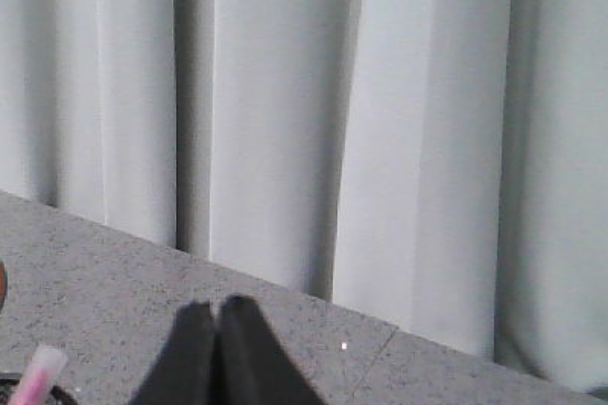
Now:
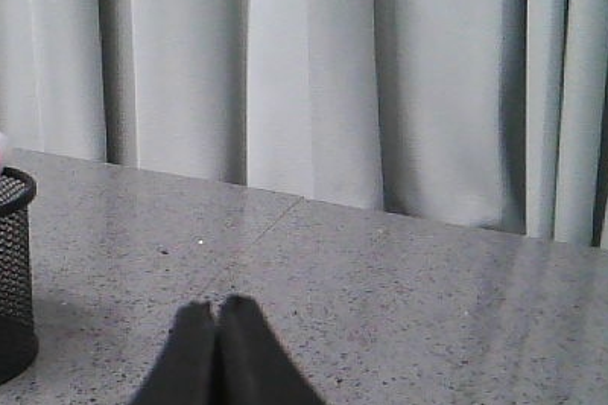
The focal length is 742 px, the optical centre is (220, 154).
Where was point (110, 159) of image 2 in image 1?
[178, 237]
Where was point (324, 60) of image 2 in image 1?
[439, 184]
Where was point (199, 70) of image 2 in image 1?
[287, 166]
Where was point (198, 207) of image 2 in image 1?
hidden
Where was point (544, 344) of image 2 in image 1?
out of view
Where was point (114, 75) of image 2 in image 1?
[189, 151]
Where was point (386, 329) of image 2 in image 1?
out of view
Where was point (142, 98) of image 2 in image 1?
[218, 187]
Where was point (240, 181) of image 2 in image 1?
[323, 287]
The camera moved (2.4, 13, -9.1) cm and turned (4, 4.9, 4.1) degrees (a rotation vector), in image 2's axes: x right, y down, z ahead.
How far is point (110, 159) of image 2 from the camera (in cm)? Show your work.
Match in image 1: (178, 237)
Lens distortion: small
Without the rotation = (178, 237) rotated by (-4, -4.9, -4.1) degrees = (121, 296)
Disparity in y = 296 − 159 = 137 px
Pixels from centre = 296 − 154 = 142 px
Depth = (focal length × move down − pixels from centre × move ahead) ÷ disparity = (742 × 13 − 142 × (-9.1)) ÷ 137 = (9646 − (-1292.2)) ÷ 137 = 10938.2 ÷ 137 = 79.8 cm
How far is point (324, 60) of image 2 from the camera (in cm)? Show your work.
Match in image 1: (439, 184)
Lens distortion: small
Without the rotation = (439, 184) rotated by (-4, -4.9, -4.1) degrees = (376, 222)
Disparity in y = 222 − 60 = 162 px
Pixels from centre = 222 − 154 = 68 px
Depth = (focal length × move down − pixels from centre × move ahead) ÷ disparity = (742 × 13 − 68 × (-9.1)) ÷ 162 = (9646 − (-618.8)) ÷ 162 = 10264.8 ÷ 162 = 63.4 cm
